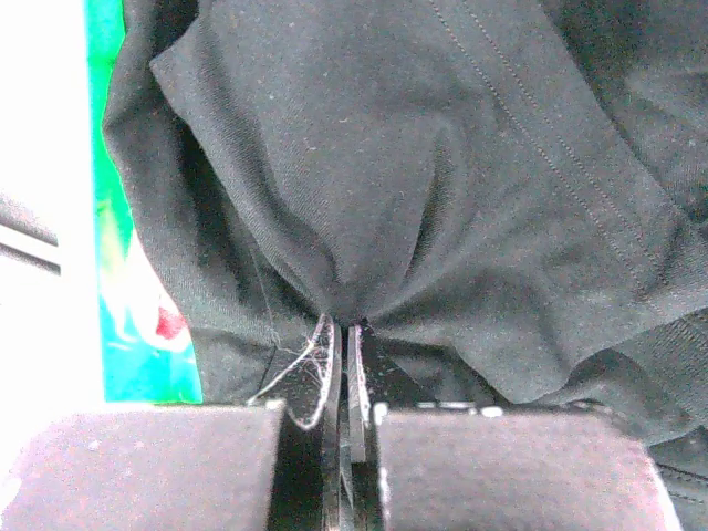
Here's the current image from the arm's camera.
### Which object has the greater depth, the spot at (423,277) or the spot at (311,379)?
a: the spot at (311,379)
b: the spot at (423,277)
b

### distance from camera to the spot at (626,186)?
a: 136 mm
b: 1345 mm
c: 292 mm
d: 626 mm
a

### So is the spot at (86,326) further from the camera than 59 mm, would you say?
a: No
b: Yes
b

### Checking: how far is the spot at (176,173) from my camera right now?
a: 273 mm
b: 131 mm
b

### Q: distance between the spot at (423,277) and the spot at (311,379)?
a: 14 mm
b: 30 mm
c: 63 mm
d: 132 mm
c

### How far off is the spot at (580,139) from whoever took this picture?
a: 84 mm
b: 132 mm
b

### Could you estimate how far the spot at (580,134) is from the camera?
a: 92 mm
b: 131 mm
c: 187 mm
b

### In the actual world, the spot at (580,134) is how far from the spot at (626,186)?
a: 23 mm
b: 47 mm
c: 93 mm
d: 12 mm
a

